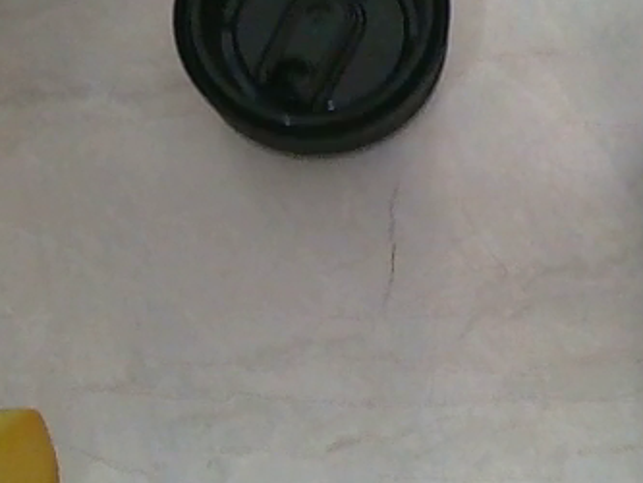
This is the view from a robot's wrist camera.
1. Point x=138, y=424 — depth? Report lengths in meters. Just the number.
0.244
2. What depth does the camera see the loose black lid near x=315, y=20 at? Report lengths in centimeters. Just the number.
26.0
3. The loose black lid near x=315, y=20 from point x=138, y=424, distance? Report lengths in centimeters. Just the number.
14.2
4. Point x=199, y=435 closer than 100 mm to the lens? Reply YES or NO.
NO
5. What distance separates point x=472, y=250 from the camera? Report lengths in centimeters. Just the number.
25.3
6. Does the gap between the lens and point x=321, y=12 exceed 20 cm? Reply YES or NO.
YES
